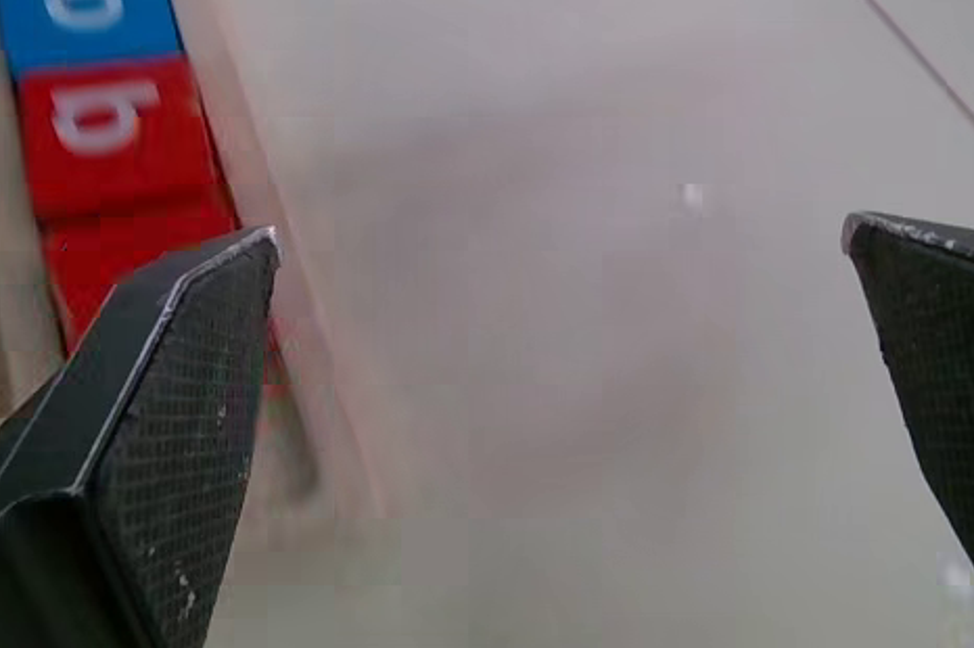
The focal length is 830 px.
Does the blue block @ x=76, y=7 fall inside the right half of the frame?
No.
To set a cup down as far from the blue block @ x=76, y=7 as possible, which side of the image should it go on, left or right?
Right.
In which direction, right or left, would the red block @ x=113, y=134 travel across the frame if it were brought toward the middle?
Right.
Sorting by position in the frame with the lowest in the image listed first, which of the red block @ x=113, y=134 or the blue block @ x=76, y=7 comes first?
The red block.
